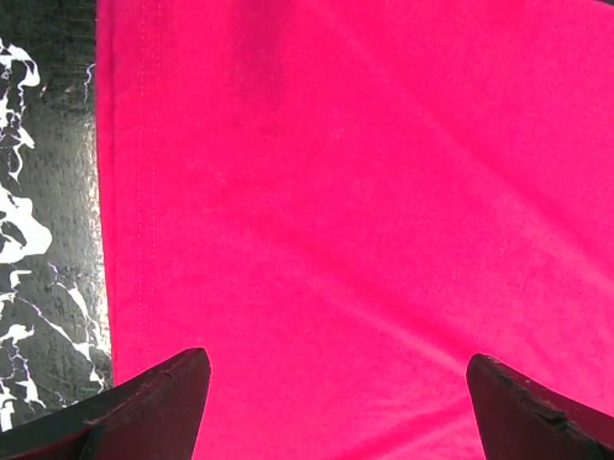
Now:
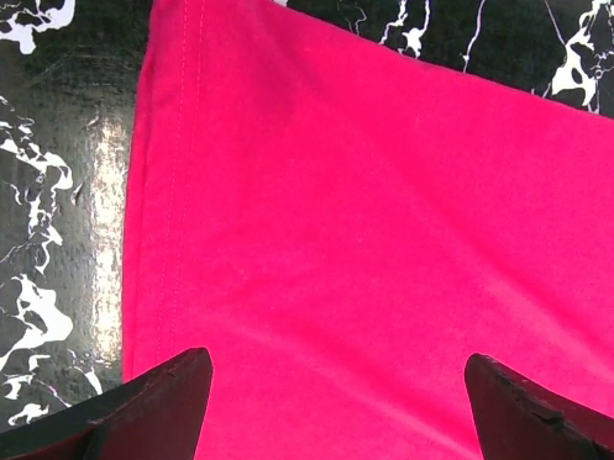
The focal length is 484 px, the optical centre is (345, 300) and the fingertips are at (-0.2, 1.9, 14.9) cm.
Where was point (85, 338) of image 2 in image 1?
[66, 251]
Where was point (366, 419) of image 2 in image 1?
[359, 336]
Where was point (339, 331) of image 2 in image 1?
[323, 238]
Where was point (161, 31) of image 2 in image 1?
out of view
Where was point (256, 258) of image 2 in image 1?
[233, 158]
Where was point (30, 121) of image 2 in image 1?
out of view
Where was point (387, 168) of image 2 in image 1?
[362, 56]
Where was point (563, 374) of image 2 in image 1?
[558, 284]
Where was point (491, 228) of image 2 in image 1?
[474, 123]
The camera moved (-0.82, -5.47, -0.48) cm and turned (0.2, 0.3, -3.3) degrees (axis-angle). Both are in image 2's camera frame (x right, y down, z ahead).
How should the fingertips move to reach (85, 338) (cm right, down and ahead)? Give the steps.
Match in image 1: (66, 251)
Lens distortion: small
Corrected for the turn = (66, 251) rotated by (-0.2, -0.3, 3.3) degrees = (66, 236)
Disparity in y = 236 - 338 = -102 px
Pixels from centre = 236 - 300 = -64 px
Depth = (focal length · move down - pixels from centre · move ahead) / disparity = (484 · (-5.47) - (-64) · (-0.48)) / (-102) = (-2647.48 - 30.72) / (-102) = -2678.2 / (-102) = 26.3 cm
Right of the camera ≈ -14.3 cm
Down from the camera ≈ 2.1 cm
From the fingertips = (right, down, depth) - fingertips = (-14.3, 2.1, 26.3) - (-0.2, 1.9, 14.9) = (-14.1, 0.2, 11.4) cm
Between the fingers? no
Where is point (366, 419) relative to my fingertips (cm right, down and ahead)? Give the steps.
Match in image 1: (359, 336)
Lens distortion: small
Corrected for the turn = (359, 336) rotated by (-0.2, -0.3, 3.3) degrees = (354, 338)
Disparity in y = 338 - 419 = -81 px
Pixels from centre = 338 - 300 = 38 px
Depth = (focal length · move down - pixels from centre · move ahead) / disparity = (484 · (-5.47) - 38 · (-0.48)) / (-81) = (-2647.48 - (-18.24)) / (-81) = -2629.24 / (-81) = 32.5 cm
Right of the camera = (x - centre x) · depth / focal length = (366 - 345) · 32.5 / 484 = 1.4 cm
Down from the camera = (y - centre y) · depth / focal length = (419 - 300) · 32.5 / 484 = 8.0 cm
From the fingertips = (right, down, depth) - fingertips = (1.4, 8.0, 32.5) - (-0.2, 1.9, 14.9) = (1.6, 6.1, 17.6) cm
Between the fingers? no
